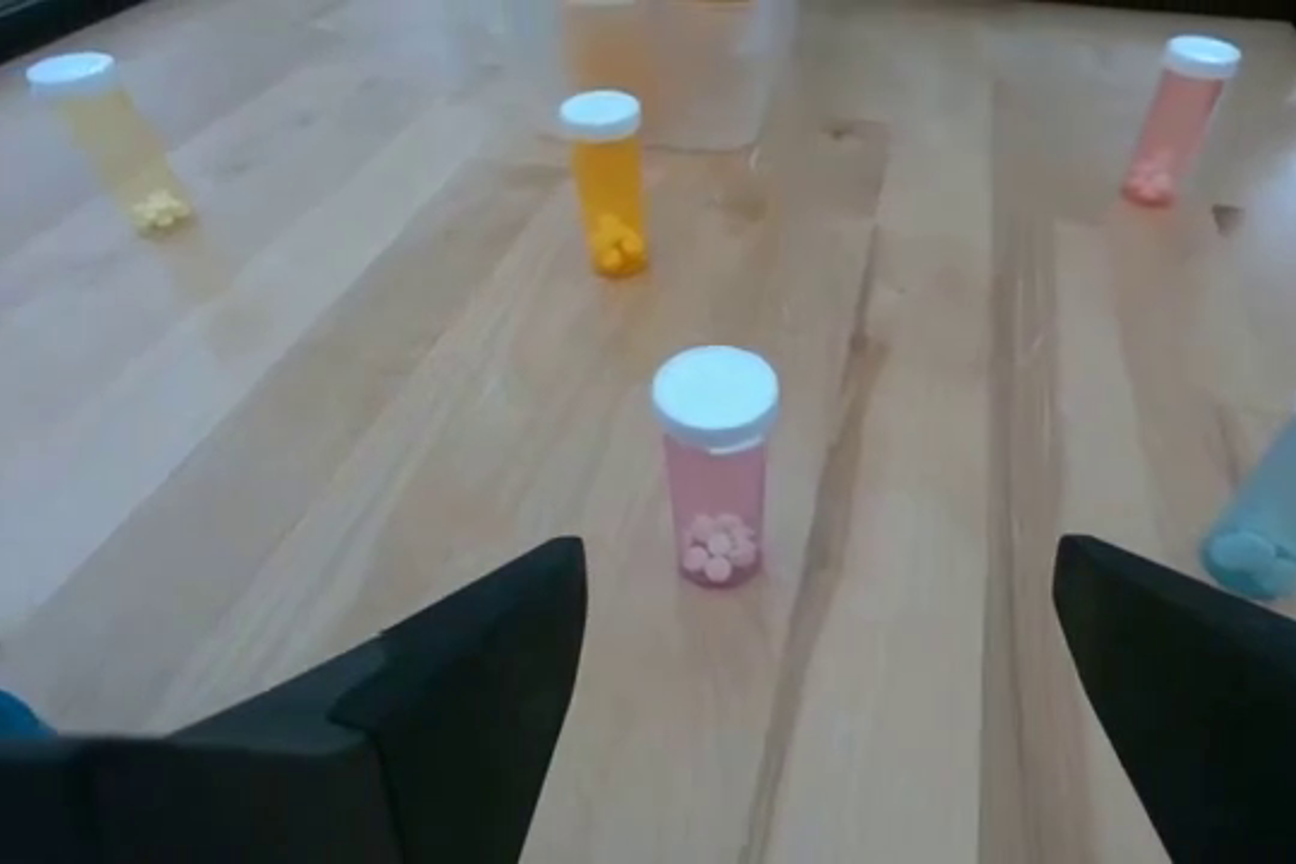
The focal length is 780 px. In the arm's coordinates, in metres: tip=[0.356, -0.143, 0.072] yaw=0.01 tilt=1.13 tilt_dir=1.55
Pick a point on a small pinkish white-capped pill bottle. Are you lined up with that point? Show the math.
Small pinkish white-capped pill bottle: pixel (714, 382)
Going straight down, the gripper lands at: (784, 791)
Offset right in the image: about -0.017 m
Offset up in the image: about 0.061 m
Image right, in the arm's axes = (cos(yaw), sin(yaw)) = (cos(0.01), sin(0.01)) = (1.000, 0.010)
Image up, in the arm's axes = (-sin(yaw), cos(yaw)) = (-0.010, 1.000)
Move = offset right * image right + offset up * image up = -0.017 * (1.000, 0.010) + 0.061 * (-0.010, 1.000) = (-0.018, 0.061) m
New position = tip + move = (0.356, -0.143) + (-0.018, 0.061) = (0.338, -0.082) m
Length of the move = sqrt((-0.018)^2 + 0.061^2) = 0.064 m
Lined up (within 0.02 m)? 0.064 >= 0.02, so no
